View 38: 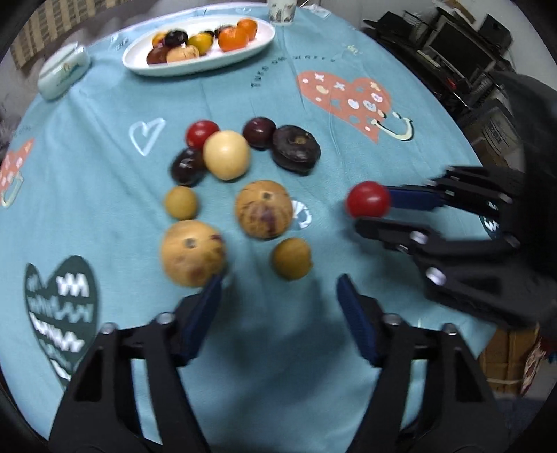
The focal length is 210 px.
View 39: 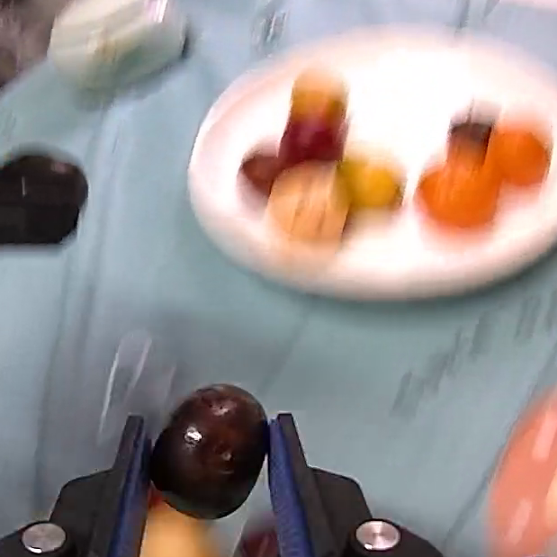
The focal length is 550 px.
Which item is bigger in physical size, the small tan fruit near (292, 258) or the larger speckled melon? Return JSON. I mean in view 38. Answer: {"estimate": "larger speckled melon"}
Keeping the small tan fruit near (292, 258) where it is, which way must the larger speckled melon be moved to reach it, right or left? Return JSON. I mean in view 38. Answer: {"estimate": "right"}
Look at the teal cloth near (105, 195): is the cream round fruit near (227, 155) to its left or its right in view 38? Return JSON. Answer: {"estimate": "right"}
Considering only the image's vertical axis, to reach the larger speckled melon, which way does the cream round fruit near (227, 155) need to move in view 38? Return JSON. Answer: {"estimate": "down"}
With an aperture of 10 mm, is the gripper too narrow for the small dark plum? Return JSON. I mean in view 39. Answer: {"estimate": true}
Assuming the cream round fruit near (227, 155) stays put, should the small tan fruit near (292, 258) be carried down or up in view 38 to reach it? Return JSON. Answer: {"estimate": "up"}
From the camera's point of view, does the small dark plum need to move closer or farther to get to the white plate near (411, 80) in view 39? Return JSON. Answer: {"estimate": "farther"}
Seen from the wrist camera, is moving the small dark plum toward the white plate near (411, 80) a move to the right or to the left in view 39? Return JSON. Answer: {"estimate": "right"}
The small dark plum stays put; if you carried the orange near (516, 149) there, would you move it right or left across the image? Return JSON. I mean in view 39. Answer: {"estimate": "left"}
